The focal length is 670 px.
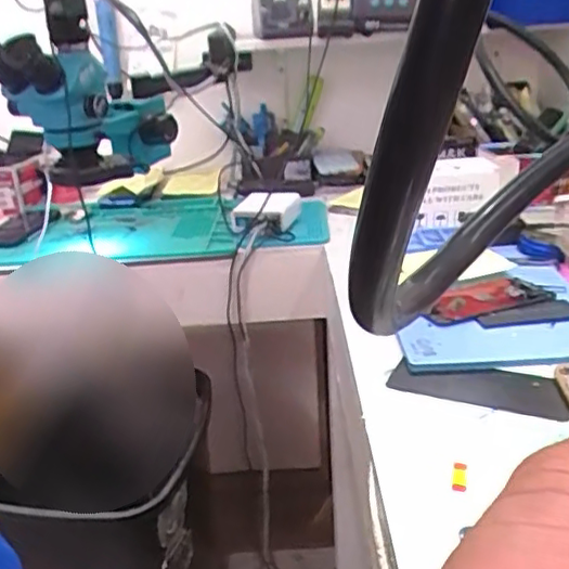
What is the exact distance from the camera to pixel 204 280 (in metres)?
1.032

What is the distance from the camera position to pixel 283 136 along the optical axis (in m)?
1.407

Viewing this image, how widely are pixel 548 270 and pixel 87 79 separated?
2.121 feet

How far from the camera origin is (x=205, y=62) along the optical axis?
1.148 metres

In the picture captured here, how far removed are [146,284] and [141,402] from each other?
0.333 meters

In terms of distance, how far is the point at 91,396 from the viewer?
1.354 meters

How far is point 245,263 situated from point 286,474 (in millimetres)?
919

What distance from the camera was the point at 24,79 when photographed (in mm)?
813

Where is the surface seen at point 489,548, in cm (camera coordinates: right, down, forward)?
(3.8, 4.9, 12.4)

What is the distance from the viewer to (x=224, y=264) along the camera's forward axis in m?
1.013

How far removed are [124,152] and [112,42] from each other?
344 millimetres

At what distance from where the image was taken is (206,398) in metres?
1.269

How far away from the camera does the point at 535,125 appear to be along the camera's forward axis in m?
1.085

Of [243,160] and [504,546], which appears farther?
[243,160]

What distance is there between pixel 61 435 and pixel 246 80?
83.6 centimetres

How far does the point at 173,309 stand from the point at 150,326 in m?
0.084

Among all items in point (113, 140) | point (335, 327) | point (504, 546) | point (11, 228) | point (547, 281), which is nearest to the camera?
point (504, 546)

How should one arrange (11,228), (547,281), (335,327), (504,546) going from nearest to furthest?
(504,546)
(547,281)
(335,327)
(11,228)

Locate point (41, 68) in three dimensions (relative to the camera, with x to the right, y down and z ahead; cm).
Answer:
(-30.0, -26.6, 81.5)

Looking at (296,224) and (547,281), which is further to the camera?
(296,224)

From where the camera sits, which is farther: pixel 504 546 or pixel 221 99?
pixel 221 99

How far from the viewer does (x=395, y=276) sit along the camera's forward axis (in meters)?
0.232

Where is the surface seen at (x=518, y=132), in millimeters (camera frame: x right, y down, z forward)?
(402, -260, 1147)
